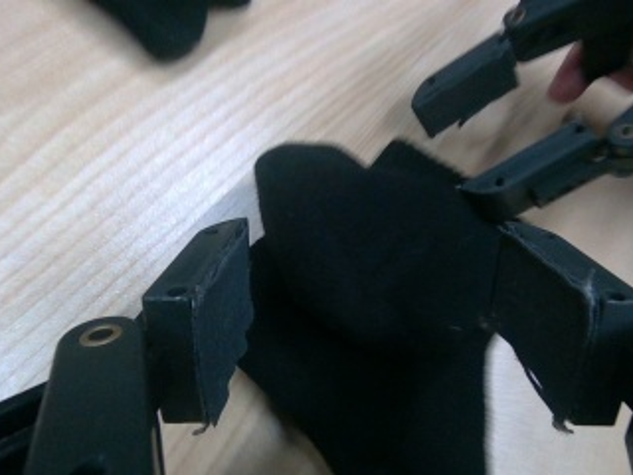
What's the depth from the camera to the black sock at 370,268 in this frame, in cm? 12.8
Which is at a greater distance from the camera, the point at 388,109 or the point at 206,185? point at 388,109
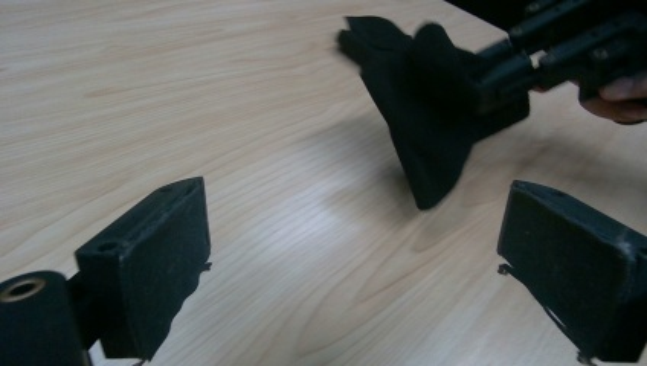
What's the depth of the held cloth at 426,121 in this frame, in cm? 19.3
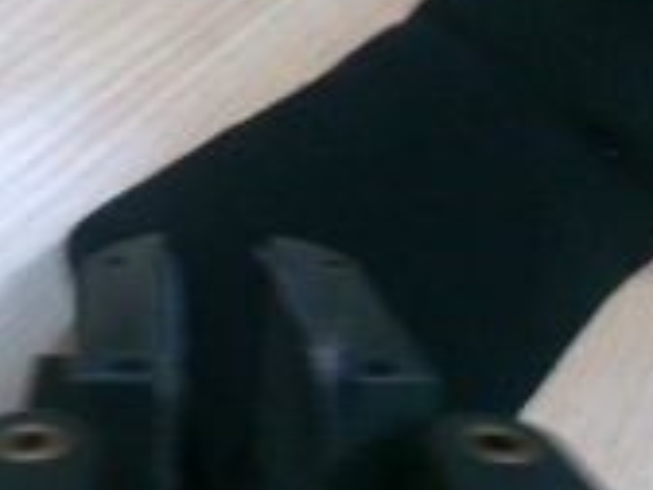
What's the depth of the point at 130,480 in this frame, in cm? 7.6
